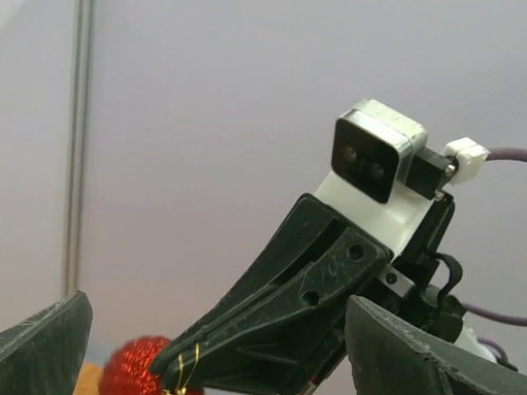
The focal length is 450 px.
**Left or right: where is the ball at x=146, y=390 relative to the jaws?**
left

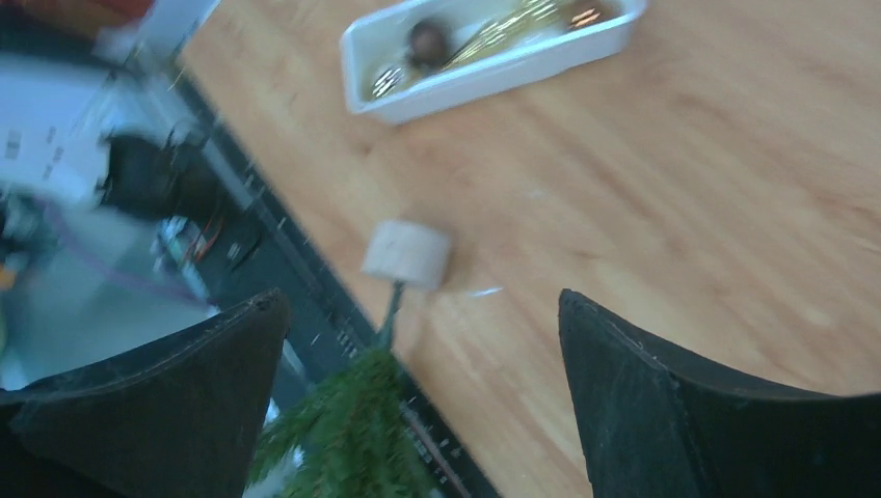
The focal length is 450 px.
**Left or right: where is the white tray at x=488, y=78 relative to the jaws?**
right

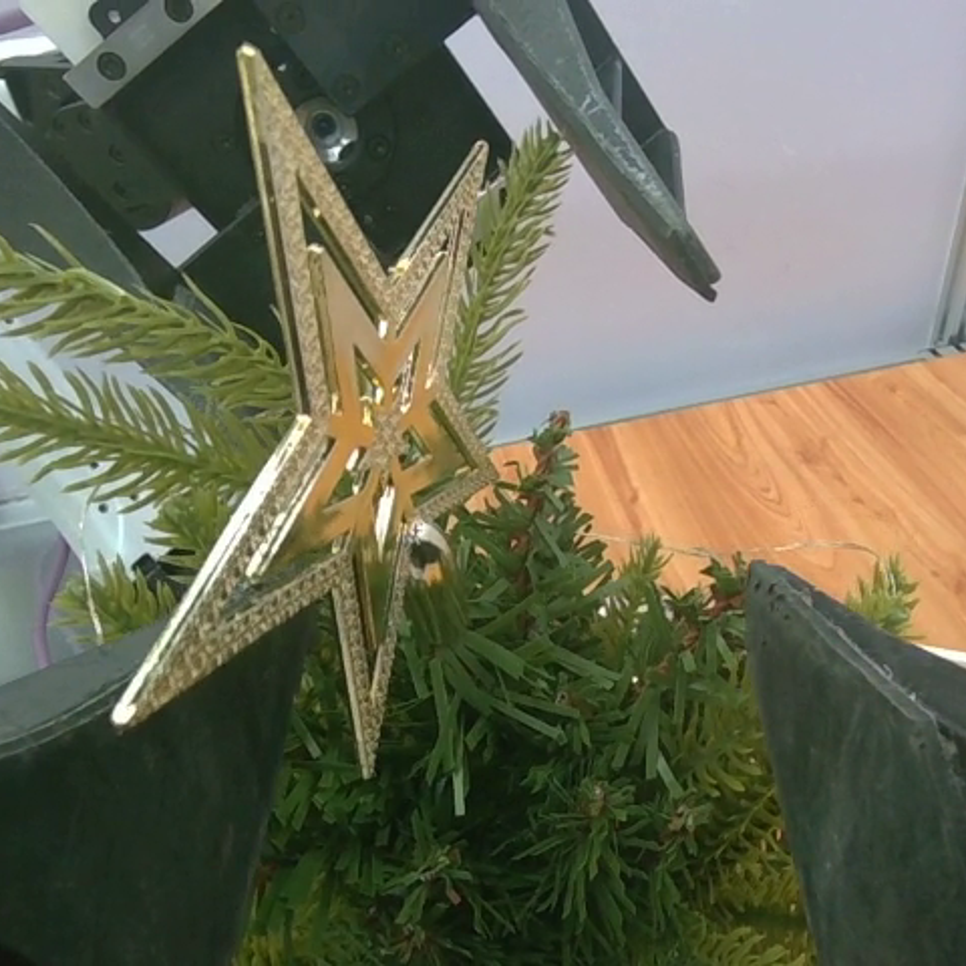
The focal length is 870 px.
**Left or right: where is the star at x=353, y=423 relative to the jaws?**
left

